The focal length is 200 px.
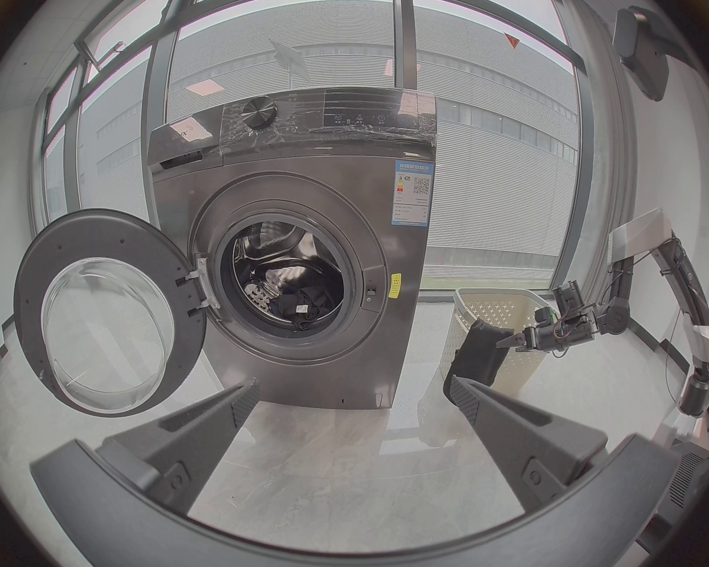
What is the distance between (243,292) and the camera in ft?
1.632

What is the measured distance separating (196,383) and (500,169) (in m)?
1.878

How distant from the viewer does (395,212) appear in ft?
1.095

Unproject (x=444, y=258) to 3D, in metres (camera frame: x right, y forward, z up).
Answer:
(0.565, 1.207, 0.156)

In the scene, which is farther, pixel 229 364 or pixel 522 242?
pixel 522 242

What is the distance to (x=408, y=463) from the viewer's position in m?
0.450

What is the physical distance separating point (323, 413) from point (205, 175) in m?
0.722

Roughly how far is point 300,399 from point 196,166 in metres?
0.668

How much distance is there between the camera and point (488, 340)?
460 millimetres

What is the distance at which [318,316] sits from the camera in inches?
21.01

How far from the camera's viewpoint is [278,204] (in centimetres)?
33.9

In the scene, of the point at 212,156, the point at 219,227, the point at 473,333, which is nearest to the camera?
the point at 212,156

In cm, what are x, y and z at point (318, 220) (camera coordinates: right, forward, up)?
(-6.4, 35.3, 11.4)

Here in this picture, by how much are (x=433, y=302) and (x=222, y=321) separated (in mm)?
1151

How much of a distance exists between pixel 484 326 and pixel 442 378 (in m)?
0.361

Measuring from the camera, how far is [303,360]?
504 millimetres

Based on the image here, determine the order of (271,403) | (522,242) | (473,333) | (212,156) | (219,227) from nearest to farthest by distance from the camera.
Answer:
(212,156)
(219,227)
(473,333)
(271,403)
(522,242)

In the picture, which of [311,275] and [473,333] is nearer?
[473,333]

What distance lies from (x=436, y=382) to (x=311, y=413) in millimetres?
474

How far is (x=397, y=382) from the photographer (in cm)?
53.6

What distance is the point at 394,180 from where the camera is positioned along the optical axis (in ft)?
1.015

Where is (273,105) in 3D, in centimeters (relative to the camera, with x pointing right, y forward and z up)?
(-12.7, 24.4, 28.4)

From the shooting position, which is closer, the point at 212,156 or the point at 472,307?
the point at 212,156
